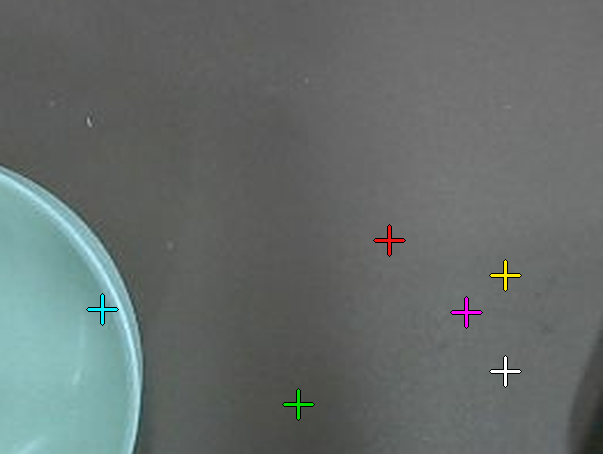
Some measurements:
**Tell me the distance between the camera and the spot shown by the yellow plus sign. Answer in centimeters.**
Roughly 34 cm from the viewpoint.

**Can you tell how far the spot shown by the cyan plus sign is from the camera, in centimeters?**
I'd say 33 cm.

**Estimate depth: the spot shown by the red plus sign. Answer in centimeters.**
34 cm from the camera.

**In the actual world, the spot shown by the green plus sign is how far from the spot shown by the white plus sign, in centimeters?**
About 7 cm.

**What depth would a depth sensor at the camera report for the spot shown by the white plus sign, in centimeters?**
The spot shown by the white plus sign sits about 34 cm away.

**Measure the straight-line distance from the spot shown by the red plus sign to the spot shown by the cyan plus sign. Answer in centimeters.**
It's about 9 cm.

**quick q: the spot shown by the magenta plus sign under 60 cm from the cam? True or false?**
true

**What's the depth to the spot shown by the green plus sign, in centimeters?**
Somewhere near 35 cm.

